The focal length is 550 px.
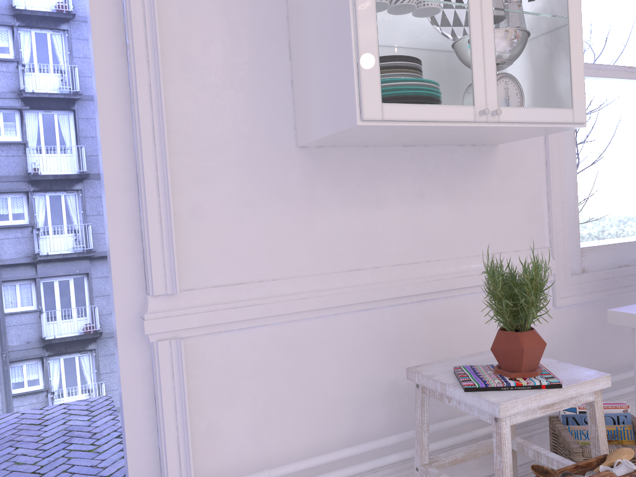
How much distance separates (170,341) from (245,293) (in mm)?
256

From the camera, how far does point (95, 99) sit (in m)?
1.58

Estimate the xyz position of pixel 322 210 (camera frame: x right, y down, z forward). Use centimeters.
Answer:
(1, -9, 176)

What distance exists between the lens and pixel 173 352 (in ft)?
5.06

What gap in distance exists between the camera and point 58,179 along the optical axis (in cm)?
446

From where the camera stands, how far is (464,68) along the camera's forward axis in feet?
4.93

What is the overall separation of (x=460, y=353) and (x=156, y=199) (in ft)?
3.95

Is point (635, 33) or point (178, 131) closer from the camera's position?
point (178, 131)

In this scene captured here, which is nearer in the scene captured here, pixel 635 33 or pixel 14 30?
pixel 635 33

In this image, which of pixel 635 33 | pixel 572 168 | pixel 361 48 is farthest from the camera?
pixel 635 33

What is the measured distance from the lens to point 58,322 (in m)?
4.47

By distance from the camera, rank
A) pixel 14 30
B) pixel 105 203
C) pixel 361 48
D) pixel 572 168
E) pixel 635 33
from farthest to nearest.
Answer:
1. pixel 14 30
2. pixel 635 33
3. pixel 572 168
4. pixel 105 203
5. pixel 361 48

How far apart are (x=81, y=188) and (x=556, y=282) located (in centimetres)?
377

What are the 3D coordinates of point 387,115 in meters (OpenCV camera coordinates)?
(0.18, -0.31, 1.40)

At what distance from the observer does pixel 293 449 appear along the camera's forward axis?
1730mm

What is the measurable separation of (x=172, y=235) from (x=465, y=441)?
1.25m

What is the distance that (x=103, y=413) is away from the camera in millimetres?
3052

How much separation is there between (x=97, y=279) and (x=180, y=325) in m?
3.37

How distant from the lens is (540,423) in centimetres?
217

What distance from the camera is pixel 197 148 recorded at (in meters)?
1.59

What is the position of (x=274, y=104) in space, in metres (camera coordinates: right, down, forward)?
(-0.13, -0.41, 1.69)

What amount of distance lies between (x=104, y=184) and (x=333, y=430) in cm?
104
